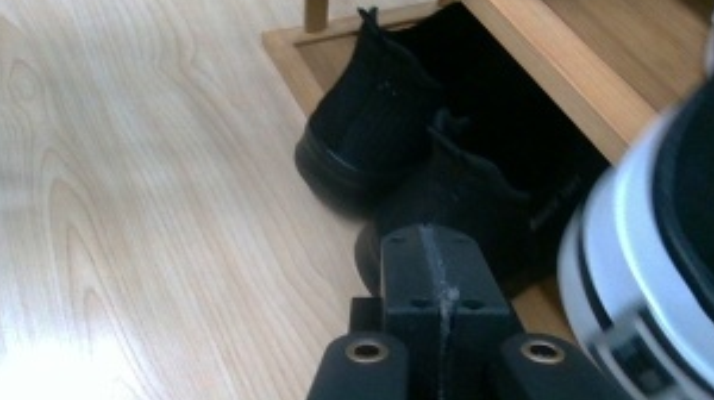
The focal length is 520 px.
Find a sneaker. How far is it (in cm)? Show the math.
Location: (365, 144)
Edge pixels: (317, 192), (449, 6)
Apparent size = sqrt((449 - 317)**2 + (192 - 6)**2) = 228 px
Real size ~ 14.1 cm
Depth = focal length * real size / apparent size = 520 * 14.1 / 228 = 32.2 cm
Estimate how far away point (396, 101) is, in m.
0.28
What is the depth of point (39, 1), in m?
0.43
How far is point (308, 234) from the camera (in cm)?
34.5
